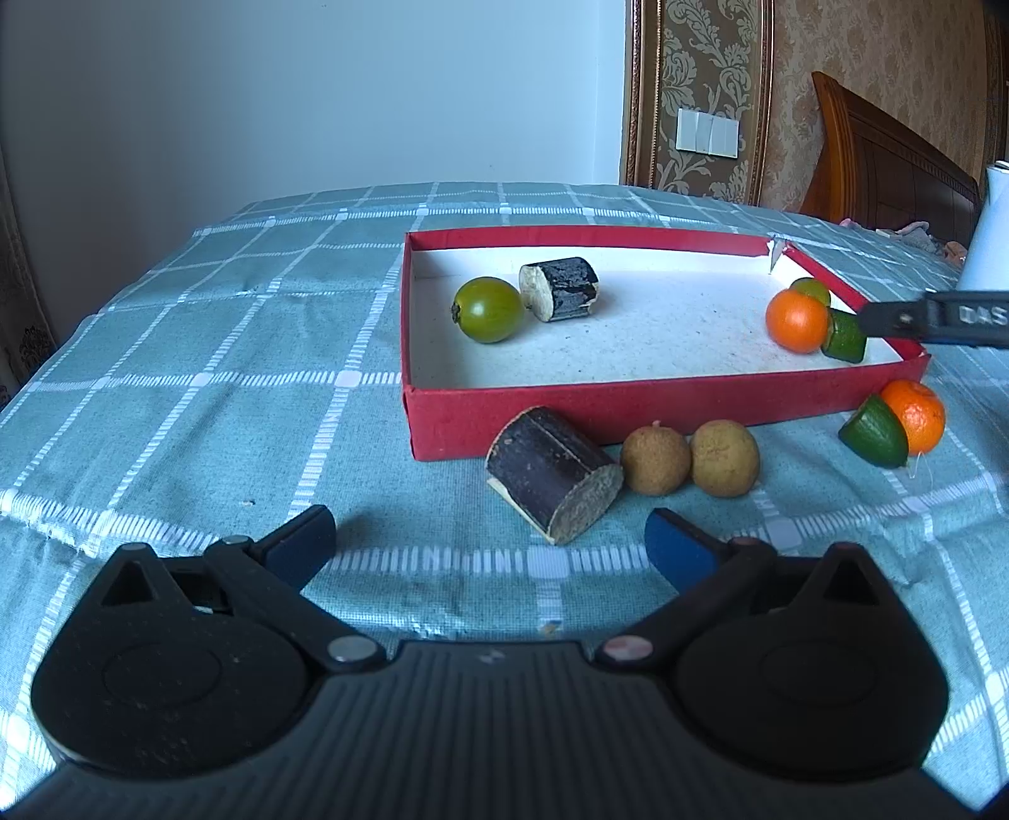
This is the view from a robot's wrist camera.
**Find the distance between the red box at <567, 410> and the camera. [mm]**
approximately 162 mm

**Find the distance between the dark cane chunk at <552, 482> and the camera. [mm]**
approximately 133 mm

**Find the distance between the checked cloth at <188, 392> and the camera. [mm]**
approximately 213 mm

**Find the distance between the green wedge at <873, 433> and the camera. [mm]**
approximately 163 mm

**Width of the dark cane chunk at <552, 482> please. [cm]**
approximately 3.1 cm

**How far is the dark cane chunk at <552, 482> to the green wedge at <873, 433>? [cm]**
approximately 16.1 cm

